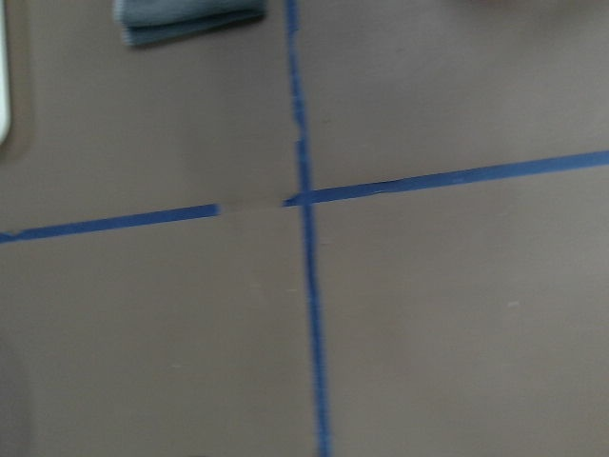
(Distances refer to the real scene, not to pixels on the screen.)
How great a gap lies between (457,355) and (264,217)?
179 millimetres

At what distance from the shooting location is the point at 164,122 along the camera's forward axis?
366 millimetres

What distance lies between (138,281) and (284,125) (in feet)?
0.58

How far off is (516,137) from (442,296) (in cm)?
12.7

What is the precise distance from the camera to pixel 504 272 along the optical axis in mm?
318

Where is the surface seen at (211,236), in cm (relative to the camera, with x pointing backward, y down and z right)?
(-35.8, 0.8, -7.6)

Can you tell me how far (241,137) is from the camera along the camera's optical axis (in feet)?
1.16

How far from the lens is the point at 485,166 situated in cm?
32.2

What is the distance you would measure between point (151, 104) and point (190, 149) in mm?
53

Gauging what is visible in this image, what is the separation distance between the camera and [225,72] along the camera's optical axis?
1.173 feet

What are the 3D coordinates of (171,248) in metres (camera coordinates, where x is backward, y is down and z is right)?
(-0.364, 0.017, -0.111)

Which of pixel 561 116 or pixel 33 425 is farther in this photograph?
pixel 33 425

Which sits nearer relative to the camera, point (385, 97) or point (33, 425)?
point (385, 97)

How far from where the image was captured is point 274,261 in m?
0.35

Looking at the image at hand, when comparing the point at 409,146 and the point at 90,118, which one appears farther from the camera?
the point at 90,118

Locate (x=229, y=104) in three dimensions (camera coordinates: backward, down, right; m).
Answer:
(-0.356, -0.099, -0.061)

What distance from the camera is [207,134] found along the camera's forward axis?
359 mm

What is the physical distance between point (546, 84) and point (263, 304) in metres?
0.27

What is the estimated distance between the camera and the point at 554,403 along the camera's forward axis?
31.0cm

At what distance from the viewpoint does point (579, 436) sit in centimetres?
30.6

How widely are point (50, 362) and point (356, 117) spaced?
33.3 centimetres
